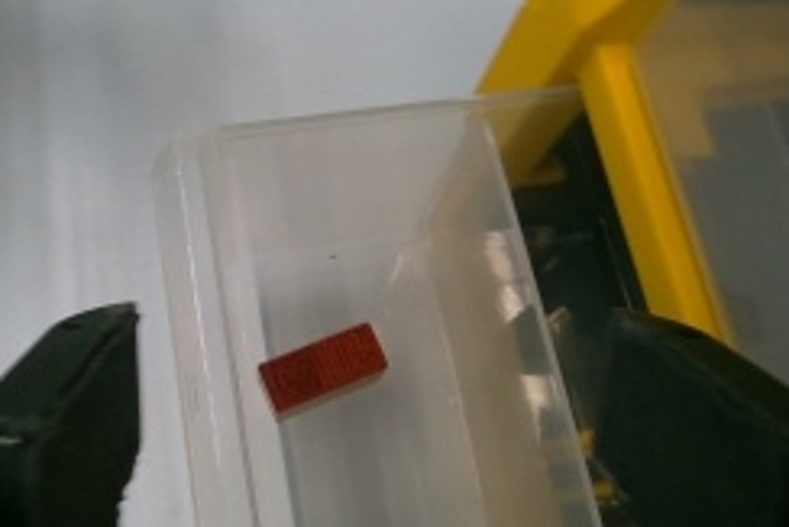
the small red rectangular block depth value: 20.1 cm
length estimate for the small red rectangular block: 3.6 cm
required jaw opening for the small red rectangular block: 1.5 cm
